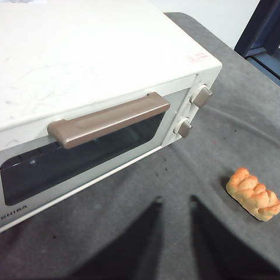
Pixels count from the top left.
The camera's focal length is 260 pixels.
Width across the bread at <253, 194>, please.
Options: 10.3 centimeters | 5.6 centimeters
5.6 centimeters
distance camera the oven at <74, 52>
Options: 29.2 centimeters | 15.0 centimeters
29.2 centimeters
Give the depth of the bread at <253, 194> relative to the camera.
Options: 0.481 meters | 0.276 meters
0.481 meters
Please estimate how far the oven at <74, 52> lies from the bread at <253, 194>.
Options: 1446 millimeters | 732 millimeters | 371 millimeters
371 millimeters
